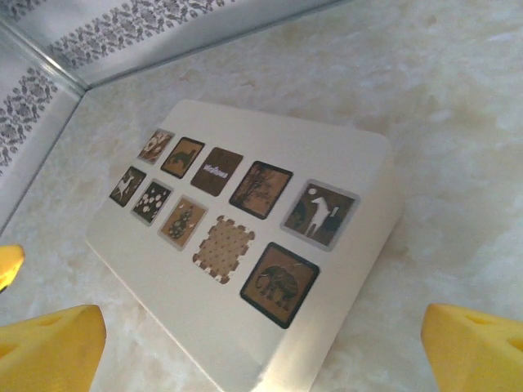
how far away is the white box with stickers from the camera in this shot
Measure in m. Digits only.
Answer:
0.211
